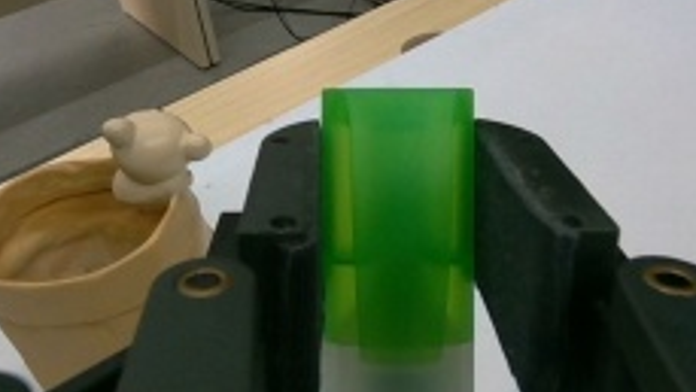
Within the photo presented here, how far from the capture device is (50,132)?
170.9 centimetres

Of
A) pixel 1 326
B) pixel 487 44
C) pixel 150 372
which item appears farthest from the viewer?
pixel 487 44

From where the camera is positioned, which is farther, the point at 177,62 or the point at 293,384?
the point at 177,62

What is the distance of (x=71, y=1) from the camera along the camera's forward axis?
7.671ft

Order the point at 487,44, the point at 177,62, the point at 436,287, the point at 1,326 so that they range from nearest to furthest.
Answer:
the point at 436,287 < the point at 1,326 < the point at 487,44 < the point at 177,62

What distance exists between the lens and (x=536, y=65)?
1.348ft

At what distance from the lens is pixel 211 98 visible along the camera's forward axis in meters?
0.460

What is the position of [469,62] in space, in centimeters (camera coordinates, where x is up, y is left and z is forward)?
(8.7, -7.8, 42.1)

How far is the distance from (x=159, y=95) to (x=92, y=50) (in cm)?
42.1

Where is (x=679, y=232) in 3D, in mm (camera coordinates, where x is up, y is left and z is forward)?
(-16, -150, 302)

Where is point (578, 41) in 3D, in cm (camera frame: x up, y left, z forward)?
(10.2, -15.2, 42.8)

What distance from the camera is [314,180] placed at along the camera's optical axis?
0.286ft

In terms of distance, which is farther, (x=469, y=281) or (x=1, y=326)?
(x=1, y=326)

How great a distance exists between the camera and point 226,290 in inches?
2.77

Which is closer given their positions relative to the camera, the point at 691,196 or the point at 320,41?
the point at 691,196

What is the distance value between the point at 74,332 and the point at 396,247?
158mm

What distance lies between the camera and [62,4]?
2.330m

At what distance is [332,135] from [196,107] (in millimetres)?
375

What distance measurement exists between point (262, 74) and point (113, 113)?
1394 millimetres

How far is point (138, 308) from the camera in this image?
215 mm

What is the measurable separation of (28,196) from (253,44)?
1.725 meters

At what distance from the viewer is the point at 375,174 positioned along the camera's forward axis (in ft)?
0.309

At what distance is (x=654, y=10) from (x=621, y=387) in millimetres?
442
